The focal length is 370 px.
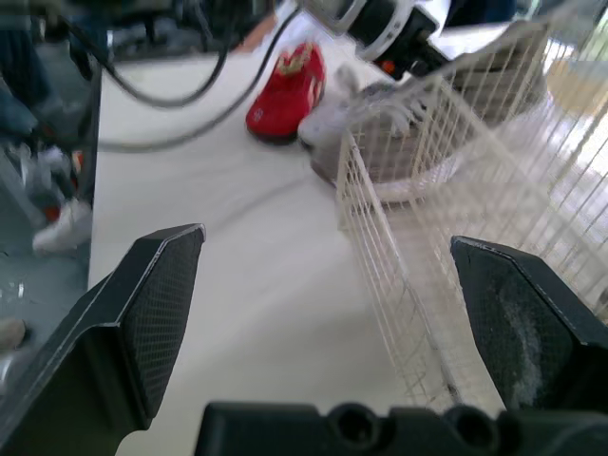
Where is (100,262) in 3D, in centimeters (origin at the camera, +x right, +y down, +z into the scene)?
(-18.3, 3.1, 33.2)

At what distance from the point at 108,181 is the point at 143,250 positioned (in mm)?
384

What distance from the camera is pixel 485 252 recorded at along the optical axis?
8.4cm

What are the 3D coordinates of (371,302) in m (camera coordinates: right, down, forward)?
(0.051, 0.057, 0.282)

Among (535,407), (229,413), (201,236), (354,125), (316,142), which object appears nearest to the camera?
(229,413)

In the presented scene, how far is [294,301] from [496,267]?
22.0cm

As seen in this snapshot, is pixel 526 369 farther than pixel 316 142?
No

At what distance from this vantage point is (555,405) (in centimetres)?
6.1

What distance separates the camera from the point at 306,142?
404 millimetres

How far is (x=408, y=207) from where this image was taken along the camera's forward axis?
35.2 cm

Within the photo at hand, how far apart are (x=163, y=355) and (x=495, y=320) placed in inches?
2.72

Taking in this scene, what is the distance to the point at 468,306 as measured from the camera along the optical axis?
9.3 centimetres

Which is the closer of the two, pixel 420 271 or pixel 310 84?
pixel 420 271

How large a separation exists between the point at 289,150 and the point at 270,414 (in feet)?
1.330

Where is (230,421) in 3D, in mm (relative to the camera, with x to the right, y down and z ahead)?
(-9, 23, 45)

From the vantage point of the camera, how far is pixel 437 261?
30.4 centimetres

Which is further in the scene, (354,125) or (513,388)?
(354,125)

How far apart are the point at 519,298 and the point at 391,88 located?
1.099ft

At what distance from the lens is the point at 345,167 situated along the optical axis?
0.987 feet

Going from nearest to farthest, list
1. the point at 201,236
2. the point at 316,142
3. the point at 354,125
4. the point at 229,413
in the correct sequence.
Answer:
the point at 229,413
the point at 201,236
the point at 354,125
the point at 316,142

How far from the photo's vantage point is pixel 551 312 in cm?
6.3

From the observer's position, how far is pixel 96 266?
1.077ft
